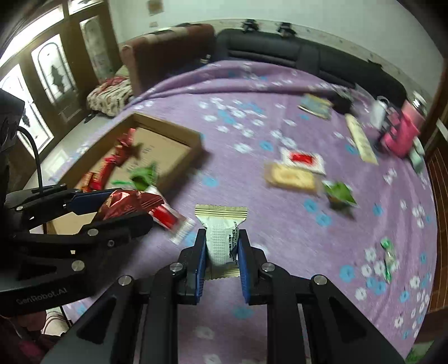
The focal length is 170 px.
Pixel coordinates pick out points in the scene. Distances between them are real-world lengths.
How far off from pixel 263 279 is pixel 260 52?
1.544 metres

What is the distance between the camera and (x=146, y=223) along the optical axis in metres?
0.113

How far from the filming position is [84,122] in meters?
1.941

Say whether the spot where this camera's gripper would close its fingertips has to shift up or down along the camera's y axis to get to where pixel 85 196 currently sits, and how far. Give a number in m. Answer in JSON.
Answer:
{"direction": "up", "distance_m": 0.030}

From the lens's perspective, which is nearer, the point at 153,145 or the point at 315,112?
the point at 153,145

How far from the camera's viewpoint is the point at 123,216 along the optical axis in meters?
0.102

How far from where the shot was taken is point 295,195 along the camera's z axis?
0.759 ft

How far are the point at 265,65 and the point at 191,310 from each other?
65.4cm

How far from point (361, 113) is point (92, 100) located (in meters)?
2.737

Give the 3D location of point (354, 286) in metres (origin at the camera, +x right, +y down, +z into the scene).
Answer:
(0.173, 0.126, 0.149)

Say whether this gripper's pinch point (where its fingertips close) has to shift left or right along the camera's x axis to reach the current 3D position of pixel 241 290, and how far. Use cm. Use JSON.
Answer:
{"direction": "right", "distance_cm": 2.0}

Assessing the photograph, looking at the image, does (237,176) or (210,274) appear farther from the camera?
(237,176)

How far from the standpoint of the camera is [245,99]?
0.385m

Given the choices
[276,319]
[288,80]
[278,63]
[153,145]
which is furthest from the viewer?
[278,63]

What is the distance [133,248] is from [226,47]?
1.654m

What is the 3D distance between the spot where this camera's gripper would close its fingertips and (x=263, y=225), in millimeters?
96

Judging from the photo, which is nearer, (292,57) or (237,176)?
(237,176)

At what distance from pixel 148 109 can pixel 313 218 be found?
430 millimetres

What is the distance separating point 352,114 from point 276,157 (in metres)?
0.326

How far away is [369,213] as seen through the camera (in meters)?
0.201

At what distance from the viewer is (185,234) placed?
20.8 centimetres

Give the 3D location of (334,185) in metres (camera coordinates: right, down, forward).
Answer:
(0.161, -0.006, 0.209)

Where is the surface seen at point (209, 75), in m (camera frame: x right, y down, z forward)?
(-0.037, -0.339, 0.429)

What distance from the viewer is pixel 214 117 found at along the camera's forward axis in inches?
13.35

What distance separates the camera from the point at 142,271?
18.0 centimetres

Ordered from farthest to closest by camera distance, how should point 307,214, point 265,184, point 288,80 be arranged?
point 288,80 > point 265,184 > point 307,214

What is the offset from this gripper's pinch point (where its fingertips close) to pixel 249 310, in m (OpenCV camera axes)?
(0.029, 0.096, 0.025)
